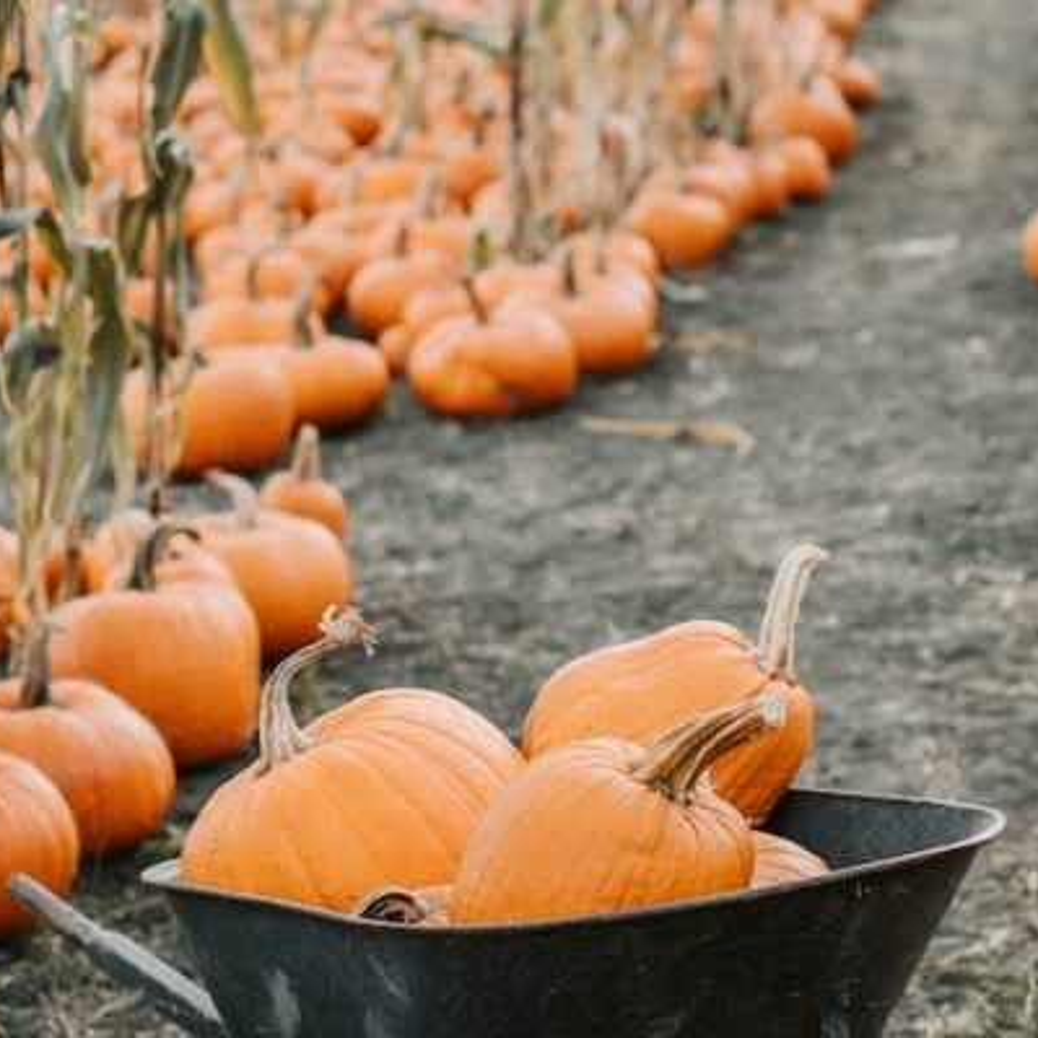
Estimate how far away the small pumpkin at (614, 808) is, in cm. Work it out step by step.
Edges: (447, 920), (785, 699)
Physical span: about 37.6 cm
Apparent span = sqrt((785 - 447)^2 + (920 - 699)^2) = 404 px
Focal length: about 2530 px
Depth = focal length * physical span / apparent span = 2530 * 37.6 / 404 = 235.5 cm
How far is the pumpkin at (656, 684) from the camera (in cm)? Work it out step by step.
Edges: (523, 720), (817, 720)
Physical span: about 30.8 cm
Apparent span = 817 - 523 = 294 px
Depth = focal length * physical span / apparent span = 2530 * 30.8 / 294 = 265.0 cm
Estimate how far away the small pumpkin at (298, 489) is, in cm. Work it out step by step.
Edges: (260, 488), (348, 526)
Physical span: about 21.7 cm
Apparent span = sqrt((348 - 260)^2 + (526 - 488)^2) = 96 px
Depth = focal length * physical span / apparent span = 2530 * 21.7 / 96 = 571.9 cm
